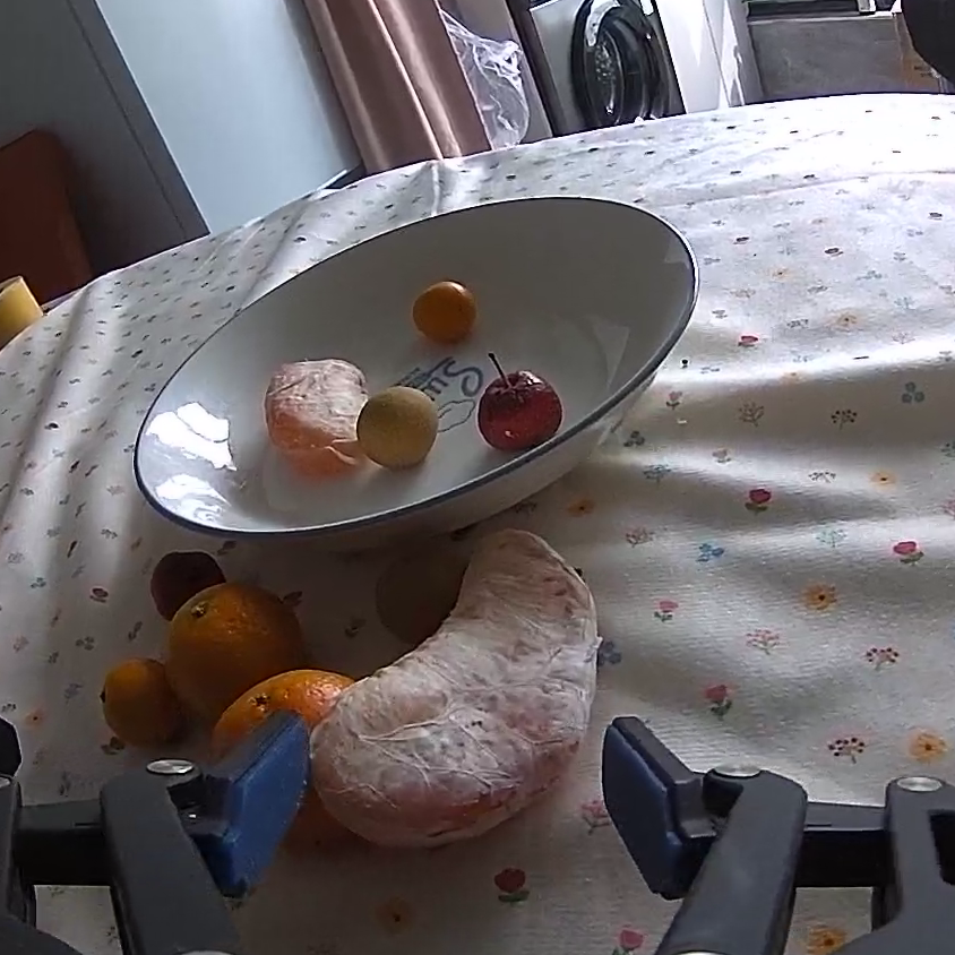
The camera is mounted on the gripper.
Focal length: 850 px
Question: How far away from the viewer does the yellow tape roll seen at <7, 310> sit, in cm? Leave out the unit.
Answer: 59.6

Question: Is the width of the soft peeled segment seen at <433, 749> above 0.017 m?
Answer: yes

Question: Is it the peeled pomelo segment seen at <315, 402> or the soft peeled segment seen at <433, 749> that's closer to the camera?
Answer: soft peeled segment

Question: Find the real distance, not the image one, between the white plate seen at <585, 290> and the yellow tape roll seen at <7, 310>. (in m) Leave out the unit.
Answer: 0.510

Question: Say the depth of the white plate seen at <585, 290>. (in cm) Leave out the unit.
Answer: 30.5

